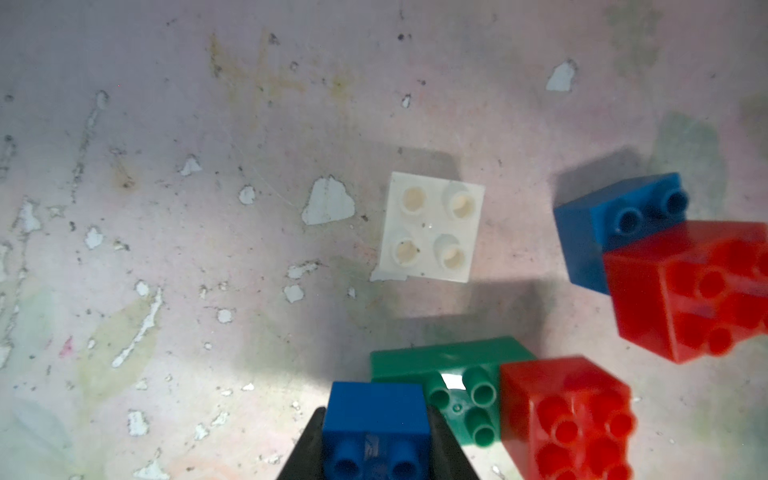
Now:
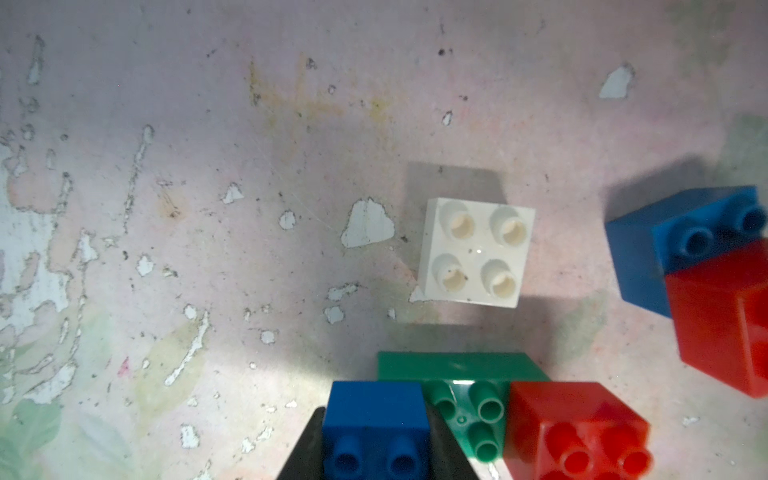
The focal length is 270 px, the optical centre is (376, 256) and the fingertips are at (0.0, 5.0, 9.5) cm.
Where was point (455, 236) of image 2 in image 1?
[408, 209]
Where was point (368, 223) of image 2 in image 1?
[328, 200]
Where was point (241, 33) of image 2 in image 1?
[204, 5]
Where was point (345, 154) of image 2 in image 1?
[307, 131]
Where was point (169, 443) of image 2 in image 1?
[114, 431]
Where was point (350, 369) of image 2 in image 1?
[309, 350]
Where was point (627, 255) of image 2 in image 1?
[572, 237]
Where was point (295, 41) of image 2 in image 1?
[258, 16]
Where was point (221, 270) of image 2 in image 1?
[176, 245]
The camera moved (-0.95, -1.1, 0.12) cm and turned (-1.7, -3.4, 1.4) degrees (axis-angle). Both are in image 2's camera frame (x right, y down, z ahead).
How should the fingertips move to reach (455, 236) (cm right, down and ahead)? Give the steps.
Match in image 1: (408, 209)
Lens distortion: small
Corrected for the turn = (408, 209) rotated by (1.7, 3.4, -1.4) degrees = (423, 199)
Shift in y = 199 - 236 = -37 px
Pixels from centre = 199 - 256 = -57 px
Depth = (focal length * move down - pixels from centre * move ahead) / shift = (270 * (-1.1) - (-57) * 0.12) / (-37) = (-297 - (-6.84)) / (-37) = -290.16 / (-37) = 7.8 cm
Right of the camera = (x - centre x) * depth / focal length = (455 - 376) * 7.8 / 270 = 2.3 cm
Down from the camera = (y - centre y) * depth / focal length = (236 - 256) * 7.8 / 270 = -0.6 cm
From the fingertips = (right, down, depth) - fingertips = (2.3, -0.6, 7.8) - (0.0, 5.0, 9.5) = (2.3, -5.6, -1.7) cm
Between the fingers? no
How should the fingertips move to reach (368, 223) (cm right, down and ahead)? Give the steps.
Match in image 1: (328, 200)
Lens distortion: small
Corrected for the turn = (328, 200) rotated by (1.7, 3.4, -1.4) degrees = (343, 193)
Shift in y = 193 - 223 = -30 px
Pixels from centre = 193 - 256 = -63 px
Depth = (focal length * move down - pixels from centre * move ahead) / shift = (270 * (-1.1) - (-63) * 0.12) / (-30) = (-297 - (-7.56)) / (-30) = -289.44 / (-30) = 9.6 cm
Right of the camera = (x - centre x) * depth / focal length = (368 - 376) * 9.6 / 270 = -0.3 cm
Down from the camera = (y - centre y) * depth / focal length = (223 - 256) * 9.6 / 270 = -1.2 cm
From the fingertips = (right, down, depth) - fingertips = (-0.3, -1.2, 9.6) - (0.0, 5.0, 9.5) = (-0.3, -6.2, 0.1) cm
Between the fingers? no
